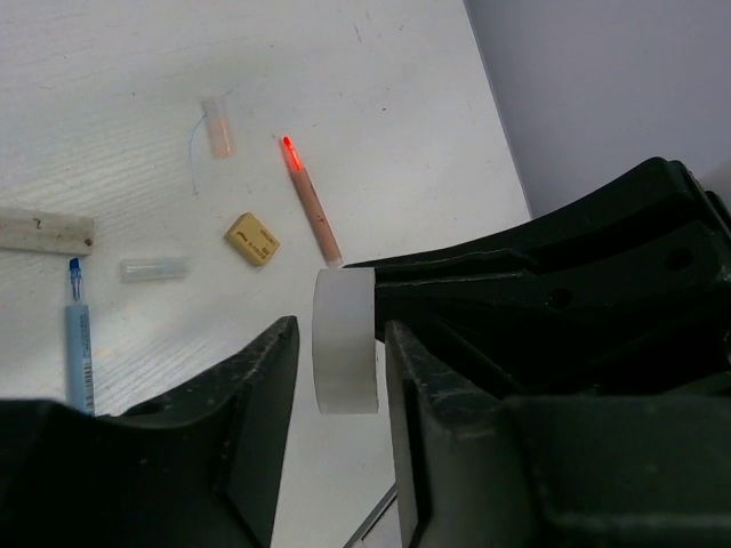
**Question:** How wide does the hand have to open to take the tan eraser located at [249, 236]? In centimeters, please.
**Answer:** approx. 2.4 cm

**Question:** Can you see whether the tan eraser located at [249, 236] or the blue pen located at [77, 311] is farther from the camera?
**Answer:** the tan eraser

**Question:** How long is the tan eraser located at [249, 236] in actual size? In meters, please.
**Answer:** approx. 0.034 m

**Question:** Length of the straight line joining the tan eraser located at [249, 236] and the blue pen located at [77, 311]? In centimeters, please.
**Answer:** approx. 11.1 cm

